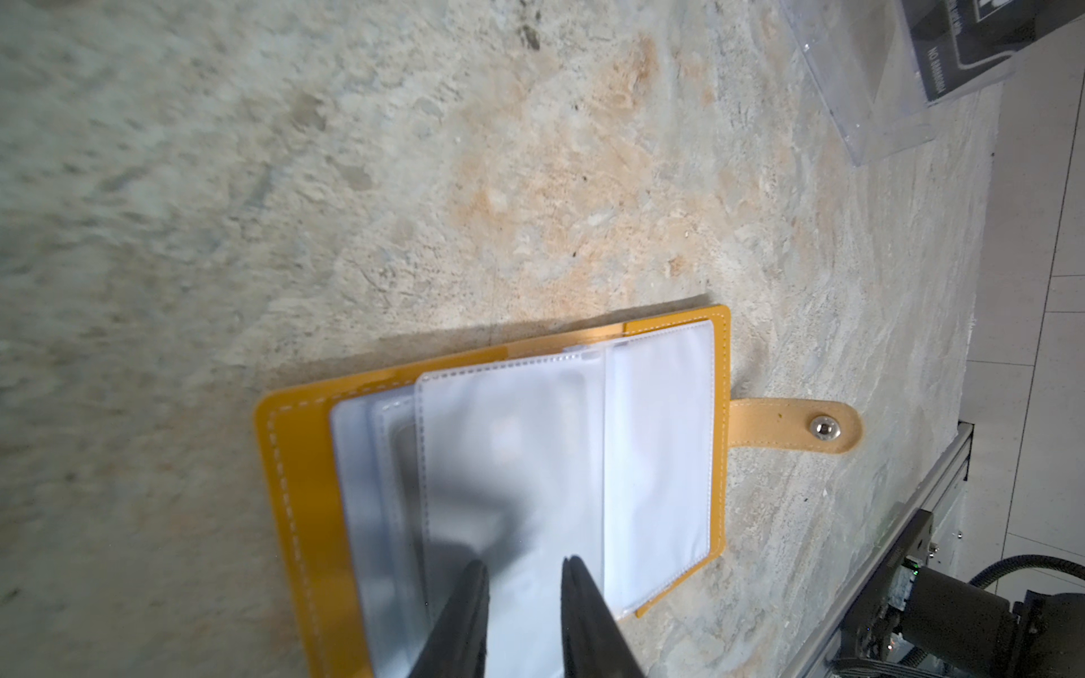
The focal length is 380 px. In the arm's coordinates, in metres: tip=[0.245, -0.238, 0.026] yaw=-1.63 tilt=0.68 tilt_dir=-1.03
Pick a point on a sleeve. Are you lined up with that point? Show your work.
Sleeve: at (511, 459)
Spot straight below the gripper: (503, 546)
Offset right in the image ≈ 0.003 m
Offset up in the image ≈ 0.023 m
Image right, in the arm's axes = (cos(yaw), sin(yaw)) = (cos(-1.63), sin(-1.63)) = (-0.059, -0.998)
Image up, in the arm's axes = (-sin(yaw), cos(yaw)) = (0.998, -0.059)
Move = offset right * image right + offset up * image up = 0.003 * (-0.059, -0.998) + 0.023 * (0.998, -0.059) = (0.023, -0.004) m
New position = tip + move = (0.245, -0.238) + (0.023, -0.004) = (0.268, -0.242) m
Length of the move = sqrt(0.023^2 + (-0.004)^2) = 0.023 m
Lined up (within 0.02 m)? 0.023 >= 0.02, so no
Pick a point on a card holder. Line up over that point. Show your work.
Card holder: at (293, 469)
Spot straight below the gripper: (503, 546)
Offset right in the image ≈ -0.048 m
Offset up in the image ≈ 0.031 m
Image right, in the arm's axes = (cos(yaw), sin(yaw)) = (cos(-1.63), sin(-1.63)) = (-0.059, -0.998)
Image up, in the arm's axes = (-sin(yaw), cos(yaw)) = (0.998, -0.059)
Move = offset right * image right + offset up * image up = -0.048 * (-0.059, -0.998) + 0.031 * (0.998, -0.059) = (0.034, 0.046) m
New position = tip + move = (0.245, -0.238) + (0.034, 0.046) = (0.279, -0.192) m
Length of the move = sqrt(0.034^2 + 0.046^2) = 0.057 m
Lined up to begin with (within 0.02 m)? 0.057 >= 0.02, so no
